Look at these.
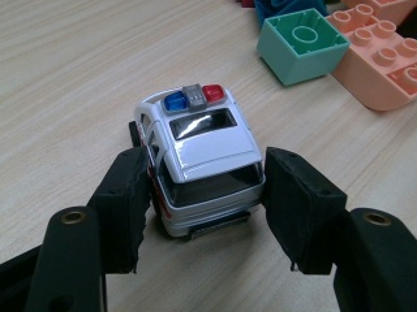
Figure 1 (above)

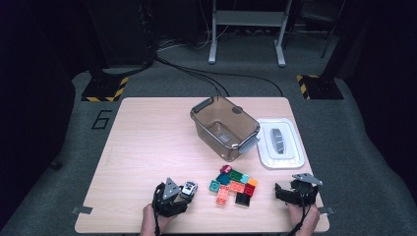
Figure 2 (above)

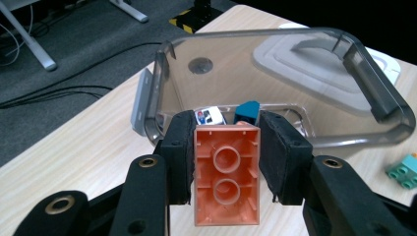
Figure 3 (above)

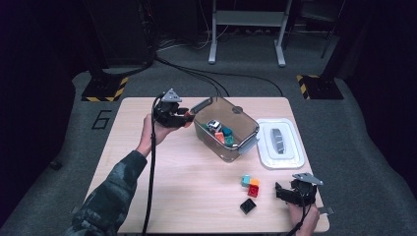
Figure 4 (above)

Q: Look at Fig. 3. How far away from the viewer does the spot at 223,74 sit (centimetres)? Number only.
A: 31.3
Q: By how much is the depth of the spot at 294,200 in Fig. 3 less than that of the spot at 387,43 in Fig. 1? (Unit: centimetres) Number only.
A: 7.8
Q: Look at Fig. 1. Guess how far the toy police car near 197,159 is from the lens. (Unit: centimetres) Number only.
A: 8.4
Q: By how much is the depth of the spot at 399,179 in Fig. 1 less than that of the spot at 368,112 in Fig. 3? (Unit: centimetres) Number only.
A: 9.0
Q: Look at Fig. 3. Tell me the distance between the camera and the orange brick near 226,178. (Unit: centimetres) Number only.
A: 9.3
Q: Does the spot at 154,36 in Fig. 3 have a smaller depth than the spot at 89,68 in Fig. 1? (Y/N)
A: N.
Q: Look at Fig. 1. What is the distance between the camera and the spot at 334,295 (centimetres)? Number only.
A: 10.6
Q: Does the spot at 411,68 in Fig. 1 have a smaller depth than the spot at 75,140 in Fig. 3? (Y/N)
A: Y.
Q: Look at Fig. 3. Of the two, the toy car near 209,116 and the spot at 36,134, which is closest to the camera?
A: toy car near 209,116
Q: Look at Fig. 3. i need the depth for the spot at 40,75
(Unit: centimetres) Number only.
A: 137.8
